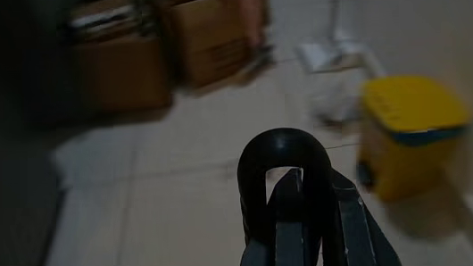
Is the yellow bin more than 3.6 inches wide, edge to edge?
(A) No
(B) Yes
(B) Yes
What's the depth to the yellow bin?
(A) 276.0 inches
(B) 134.4 inches
(C) 65.4 inches
(D) 31.9 inches
(D) 31.9 inches
